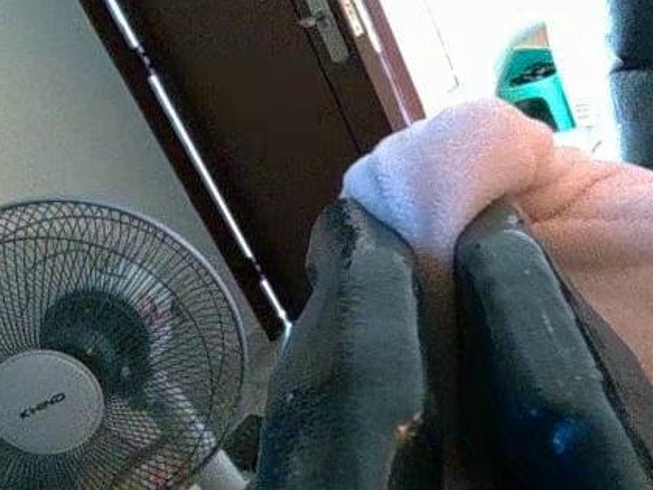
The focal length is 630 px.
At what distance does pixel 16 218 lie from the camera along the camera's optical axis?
587 millimetres

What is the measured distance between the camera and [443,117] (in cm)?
8.7

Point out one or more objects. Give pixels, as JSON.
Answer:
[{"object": "dark door", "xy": [206, 47]}]

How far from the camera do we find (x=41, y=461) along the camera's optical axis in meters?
0.62

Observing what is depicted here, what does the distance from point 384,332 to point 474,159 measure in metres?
0.03

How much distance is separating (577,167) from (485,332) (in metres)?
0.06

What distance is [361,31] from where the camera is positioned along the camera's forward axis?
147.1 cm

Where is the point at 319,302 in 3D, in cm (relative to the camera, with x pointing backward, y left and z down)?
(-6.9, 0.1, 0.6)

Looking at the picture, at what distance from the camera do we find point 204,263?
63.6 cm

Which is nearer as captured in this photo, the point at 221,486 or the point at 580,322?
the point at 580,322

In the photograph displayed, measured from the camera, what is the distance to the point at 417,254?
3.12 inches

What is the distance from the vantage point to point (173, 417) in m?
0.65

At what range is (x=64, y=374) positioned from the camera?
611mm

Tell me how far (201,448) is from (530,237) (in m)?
0.64

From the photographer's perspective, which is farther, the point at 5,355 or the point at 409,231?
the point at 5,355

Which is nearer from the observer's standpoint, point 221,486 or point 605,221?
point 605,221

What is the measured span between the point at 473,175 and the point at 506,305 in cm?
2.4

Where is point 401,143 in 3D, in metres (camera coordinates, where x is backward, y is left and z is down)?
(-0.086, -0.010, -0.014)
